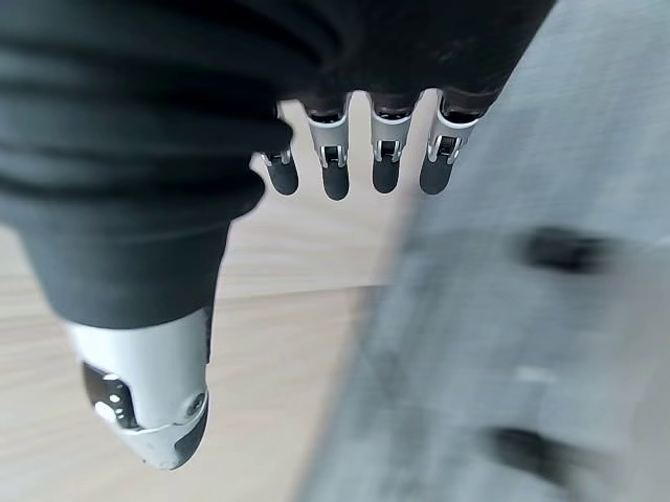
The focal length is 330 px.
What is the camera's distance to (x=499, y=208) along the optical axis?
1.879 feet

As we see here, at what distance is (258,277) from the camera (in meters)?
0.41

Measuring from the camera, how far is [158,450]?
9.3cm

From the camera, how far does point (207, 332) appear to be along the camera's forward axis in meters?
0.08

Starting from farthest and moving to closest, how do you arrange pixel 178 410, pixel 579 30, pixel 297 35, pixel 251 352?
pixel 579 30 → pixel 251 352 → pixel 178 410 → pixel 297 35

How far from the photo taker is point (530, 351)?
1.812 feet

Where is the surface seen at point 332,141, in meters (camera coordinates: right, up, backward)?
(0.006, 0.056, -0.146)

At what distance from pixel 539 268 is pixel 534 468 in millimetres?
333

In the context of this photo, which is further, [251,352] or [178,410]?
[251,352]

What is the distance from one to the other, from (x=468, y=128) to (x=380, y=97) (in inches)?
1.82

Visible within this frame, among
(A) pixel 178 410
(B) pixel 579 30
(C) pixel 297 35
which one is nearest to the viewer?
(C) pixel 297 35

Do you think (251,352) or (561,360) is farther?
(561,360)

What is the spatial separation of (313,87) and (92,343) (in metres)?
0.07

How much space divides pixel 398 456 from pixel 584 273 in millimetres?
466

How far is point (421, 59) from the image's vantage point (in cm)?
6.5

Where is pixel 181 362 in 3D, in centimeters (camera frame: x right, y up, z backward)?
(-3.2, -2.2, -7.6)

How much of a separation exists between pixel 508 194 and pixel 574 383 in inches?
12.79

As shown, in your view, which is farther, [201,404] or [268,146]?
[201,404]

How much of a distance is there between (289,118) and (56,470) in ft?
1.25

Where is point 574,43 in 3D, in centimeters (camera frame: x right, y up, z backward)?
(40.5, 35.6, -51.6)

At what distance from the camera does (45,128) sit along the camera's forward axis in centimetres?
4.2

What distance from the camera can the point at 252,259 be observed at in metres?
0.39

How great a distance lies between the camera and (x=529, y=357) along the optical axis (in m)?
0.55
